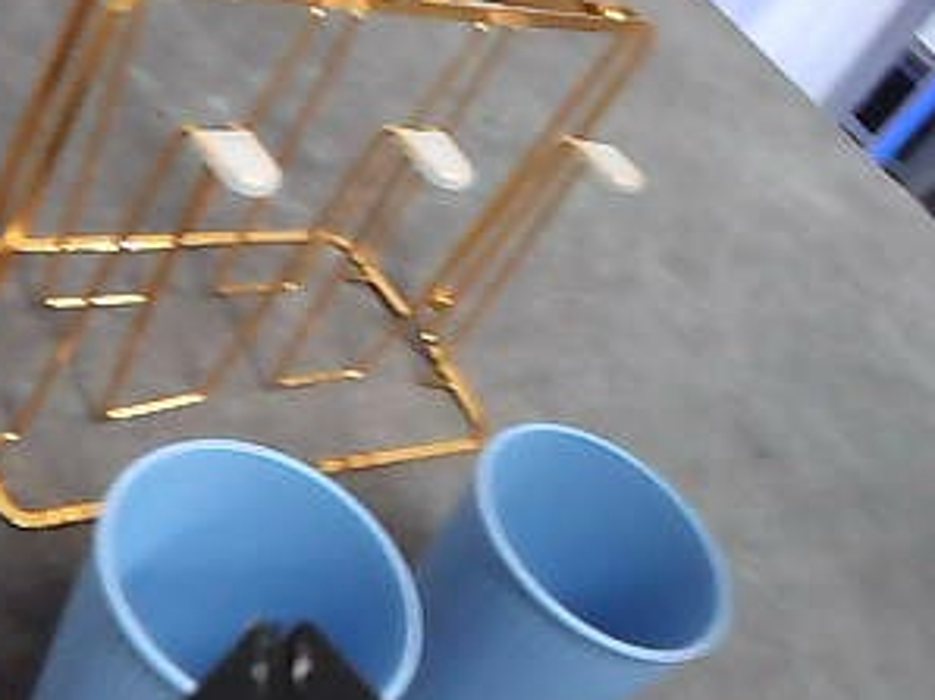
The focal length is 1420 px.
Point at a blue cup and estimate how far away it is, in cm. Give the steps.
Pixel: (227, 538)
Opposite edges: (44, 665), (384, 533)
Apparent size = sqrt((384 - 44)^2 + (665 - 533)^2) = 365 px
Real size: about 9.1 cm
Depth = focal length * real size / apparent size = 1420 * 9.1 / 365 = 35.4 cm
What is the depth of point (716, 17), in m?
1.073
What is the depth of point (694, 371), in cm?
70.2
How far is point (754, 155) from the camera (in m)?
0.920
